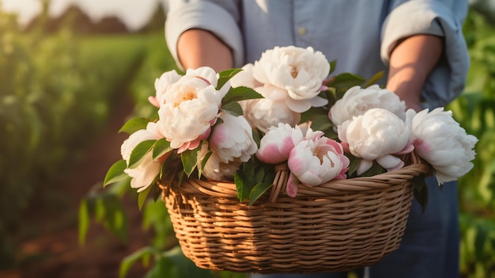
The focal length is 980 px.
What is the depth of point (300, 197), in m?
1.460
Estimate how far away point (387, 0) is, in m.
1.864
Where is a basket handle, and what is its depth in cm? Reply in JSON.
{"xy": [279, 181], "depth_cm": 144.7}
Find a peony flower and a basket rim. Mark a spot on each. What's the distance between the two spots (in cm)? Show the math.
Peony flower: at (189, 111), depth ≈ 141.8 cm
Basket rim: at (307, 190), depth ≈ 144.6 cm
Offset across the image ≈ 20.7 cm
Depth offset = 144.6 − 141.8 = 2.8 cm
Distance = √(offset across the image² + depth offset²) = √(20.7² + 2.8²) = 20.9 cm
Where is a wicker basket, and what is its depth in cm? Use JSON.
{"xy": [293, 224], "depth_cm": 147.4}
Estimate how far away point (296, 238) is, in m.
1.486
